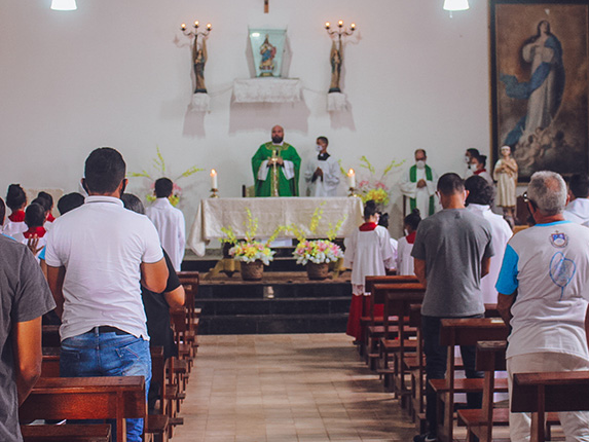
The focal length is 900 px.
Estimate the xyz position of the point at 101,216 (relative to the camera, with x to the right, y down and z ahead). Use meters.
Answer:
(-0.75, -0.02, 3.49)

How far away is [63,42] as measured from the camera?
14.8 metres

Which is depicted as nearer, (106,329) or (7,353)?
(7,353)

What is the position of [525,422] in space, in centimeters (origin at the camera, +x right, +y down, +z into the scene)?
(107, 93, 413)

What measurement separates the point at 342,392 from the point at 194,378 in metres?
1.44

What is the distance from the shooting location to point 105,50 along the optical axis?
1485cm

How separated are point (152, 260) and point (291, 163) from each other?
10910 mm

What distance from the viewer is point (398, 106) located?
15.1 metres

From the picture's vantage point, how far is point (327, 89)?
49.4ft

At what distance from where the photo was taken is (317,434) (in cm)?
583

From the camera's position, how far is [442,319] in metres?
5.07

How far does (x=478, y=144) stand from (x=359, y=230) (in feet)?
21.3

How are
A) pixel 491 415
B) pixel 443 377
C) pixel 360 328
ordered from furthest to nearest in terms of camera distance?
pixel 360 328
pixel 443 377
pixel 491 415

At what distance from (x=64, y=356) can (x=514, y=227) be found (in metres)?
9.74

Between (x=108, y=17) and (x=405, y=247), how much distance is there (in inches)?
316

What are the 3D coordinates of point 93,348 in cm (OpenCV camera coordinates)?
(-78, 50, 352)

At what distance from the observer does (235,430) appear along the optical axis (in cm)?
599

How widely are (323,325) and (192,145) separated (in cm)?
541

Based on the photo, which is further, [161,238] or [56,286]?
[161,238]

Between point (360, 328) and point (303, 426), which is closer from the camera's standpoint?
point (303, 426)

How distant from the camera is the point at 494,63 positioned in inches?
589

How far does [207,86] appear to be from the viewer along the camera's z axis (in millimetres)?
14984

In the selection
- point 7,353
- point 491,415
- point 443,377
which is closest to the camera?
point 7,353
